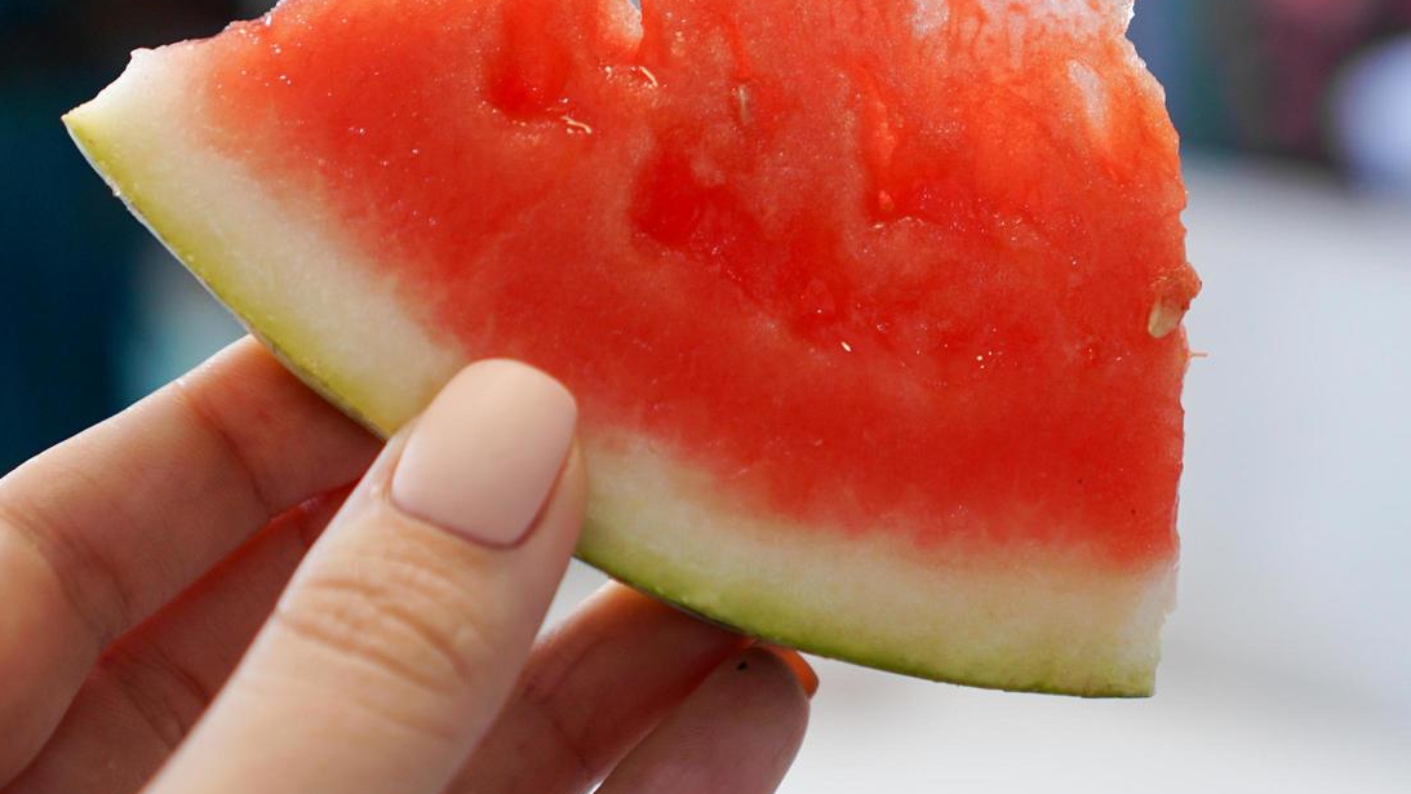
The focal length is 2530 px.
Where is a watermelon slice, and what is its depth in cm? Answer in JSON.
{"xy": [741, 238], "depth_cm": 21.9}
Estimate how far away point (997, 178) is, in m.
0.23
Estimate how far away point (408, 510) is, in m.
0.19
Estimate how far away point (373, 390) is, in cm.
20.6
